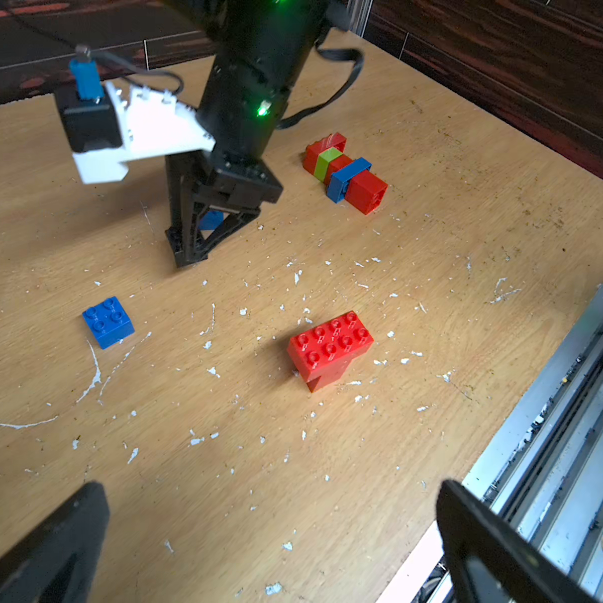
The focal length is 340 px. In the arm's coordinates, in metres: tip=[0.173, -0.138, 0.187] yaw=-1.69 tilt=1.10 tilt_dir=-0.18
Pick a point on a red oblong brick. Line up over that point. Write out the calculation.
Red oblong brick: pixel (332, 338)
Where the gripper would land: (232, 536)
Gap right in the picture: about 0.071 m
Gap up in the picture: about 0.122 m
Picture right, in the arm's axes = (cos(yaw), sin(yaw)) = (cos(-1.69), sin(-1.69)) = (-0.119, -0.993)
Picture up, in the arm's axes = (-sin(yaw), cos(yaw)) = (0.993, -0.119)
Move = gap right * picture right + gap up * picture up = 0.071 * (-0.119, -0.993) + 0.122 * (0.993, -0.119) = (0.113, -0.085) m
Goal = tip + move = (0.173, -0.138) + (0.113, -0.085) = (0.286, -0.223) m
Distance to move = sqrt(0.113^2 + (-0.085)^2) = 0.141 m
Lined up before moving (within 0.02 m)? 0.141 >= 0.02, so no
